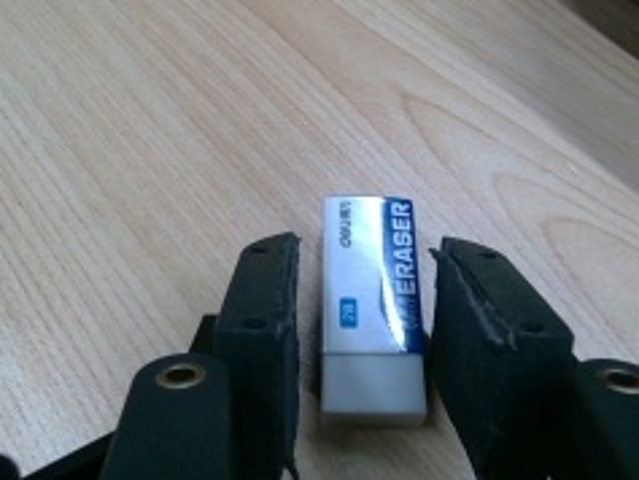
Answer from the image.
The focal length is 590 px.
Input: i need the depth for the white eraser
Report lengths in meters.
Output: 0.092 m
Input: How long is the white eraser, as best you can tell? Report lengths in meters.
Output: 0.038 m
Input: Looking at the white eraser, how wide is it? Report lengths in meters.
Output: 0.015 m
